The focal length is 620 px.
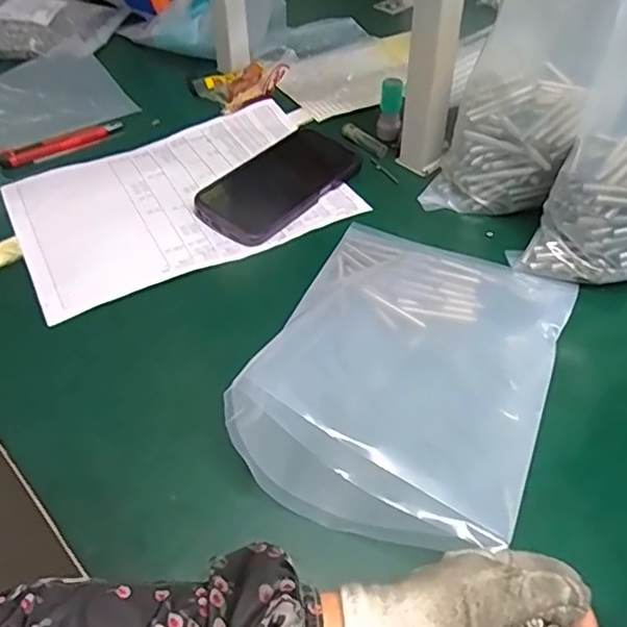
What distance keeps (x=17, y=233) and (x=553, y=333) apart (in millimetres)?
456

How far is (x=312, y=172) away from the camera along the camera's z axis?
679mm

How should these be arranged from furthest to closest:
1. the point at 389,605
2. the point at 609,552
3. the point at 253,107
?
the point at 253,107 > the point at 609,552 > the point at 389,605

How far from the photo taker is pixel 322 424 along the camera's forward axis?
32.7 centimetres

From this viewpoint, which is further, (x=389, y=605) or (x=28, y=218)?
(x=28, y=218)

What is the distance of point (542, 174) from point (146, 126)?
43.4 cm

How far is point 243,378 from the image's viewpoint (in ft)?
1.112

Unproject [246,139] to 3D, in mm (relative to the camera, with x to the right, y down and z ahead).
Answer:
(-72, -186, 659)

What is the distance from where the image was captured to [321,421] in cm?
32.9

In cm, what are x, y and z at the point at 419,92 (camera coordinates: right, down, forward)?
(9.6, -20.1, 56.2)

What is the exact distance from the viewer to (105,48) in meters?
0.857

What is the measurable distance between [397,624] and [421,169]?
45.2 centimetres

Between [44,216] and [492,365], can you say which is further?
[44,216]

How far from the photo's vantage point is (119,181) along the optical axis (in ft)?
1.978

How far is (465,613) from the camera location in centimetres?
26.5

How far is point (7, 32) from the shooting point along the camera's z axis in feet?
2.806

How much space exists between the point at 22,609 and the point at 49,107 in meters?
0.644

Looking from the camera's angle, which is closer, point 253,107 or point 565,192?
point 565,192

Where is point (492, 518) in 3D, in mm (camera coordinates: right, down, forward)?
(92, 105, 317)

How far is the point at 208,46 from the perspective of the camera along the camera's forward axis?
773mm

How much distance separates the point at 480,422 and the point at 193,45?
23.86 inches

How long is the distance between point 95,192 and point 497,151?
0.371 metres

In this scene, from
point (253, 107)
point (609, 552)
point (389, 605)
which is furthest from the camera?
point (253, 107)
